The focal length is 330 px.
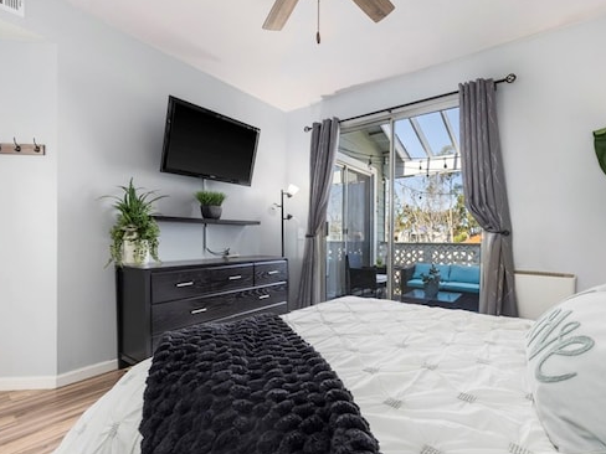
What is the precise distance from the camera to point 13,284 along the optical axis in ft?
7.45

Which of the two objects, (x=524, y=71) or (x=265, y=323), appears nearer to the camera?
(x=265, y=323)

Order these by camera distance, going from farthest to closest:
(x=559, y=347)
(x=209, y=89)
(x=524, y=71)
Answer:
(x=209, y=89)
(x=524, y=71)
(x=559, y=347)

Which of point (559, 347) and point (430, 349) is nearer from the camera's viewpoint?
point (559, 347)

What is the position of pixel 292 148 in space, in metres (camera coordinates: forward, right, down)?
(4.38, -0.14, -1.03)

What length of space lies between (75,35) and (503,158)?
3.53 metres

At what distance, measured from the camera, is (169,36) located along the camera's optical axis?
9.21ft

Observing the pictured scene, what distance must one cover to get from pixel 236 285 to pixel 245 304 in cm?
21

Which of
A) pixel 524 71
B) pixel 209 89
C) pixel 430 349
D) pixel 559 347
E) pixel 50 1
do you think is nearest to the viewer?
pixel 559 347

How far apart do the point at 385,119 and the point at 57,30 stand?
2910mm

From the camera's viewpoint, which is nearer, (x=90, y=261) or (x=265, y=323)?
(x=265, y=323)

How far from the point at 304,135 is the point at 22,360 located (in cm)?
350

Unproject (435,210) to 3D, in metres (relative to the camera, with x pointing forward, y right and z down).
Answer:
(3.45, 1.38, -0.17)

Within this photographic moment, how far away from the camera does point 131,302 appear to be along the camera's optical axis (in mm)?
2458

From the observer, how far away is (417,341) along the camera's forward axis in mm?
1254

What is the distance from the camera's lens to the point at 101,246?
254 cm

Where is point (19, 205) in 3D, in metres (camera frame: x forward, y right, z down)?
(2.29, -1.98, -0.15)

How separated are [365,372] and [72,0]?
10.2 ft

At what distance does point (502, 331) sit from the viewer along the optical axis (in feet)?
4.63

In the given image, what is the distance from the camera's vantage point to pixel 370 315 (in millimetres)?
1645

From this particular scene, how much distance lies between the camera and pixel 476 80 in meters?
3.01

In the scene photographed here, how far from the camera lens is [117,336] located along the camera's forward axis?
2.61m

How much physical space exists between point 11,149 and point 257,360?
2.48m
